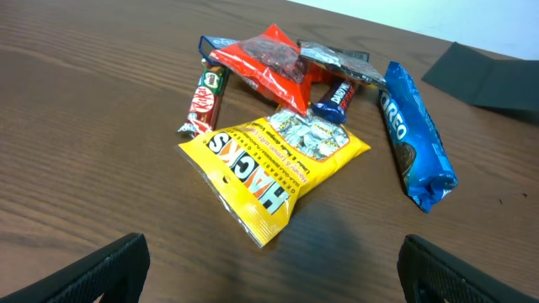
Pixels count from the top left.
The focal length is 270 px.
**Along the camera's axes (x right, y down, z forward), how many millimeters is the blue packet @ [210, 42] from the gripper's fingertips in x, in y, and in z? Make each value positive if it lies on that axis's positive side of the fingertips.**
(-70, -161, 222)

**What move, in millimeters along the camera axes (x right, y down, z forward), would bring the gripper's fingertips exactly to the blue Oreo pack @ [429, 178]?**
(144, -10, 151)

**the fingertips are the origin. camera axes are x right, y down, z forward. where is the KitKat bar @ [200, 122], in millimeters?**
(-69, -63, 176)

